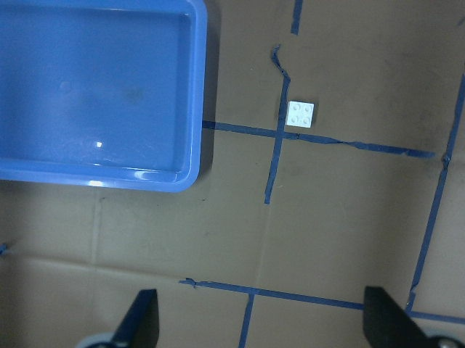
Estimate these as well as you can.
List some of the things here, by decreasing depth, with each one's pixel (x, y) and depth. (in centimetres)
- blue plastic tray: [98, 93], 47.1 cm
- white toy brick: [299, 114], 44.8 cm

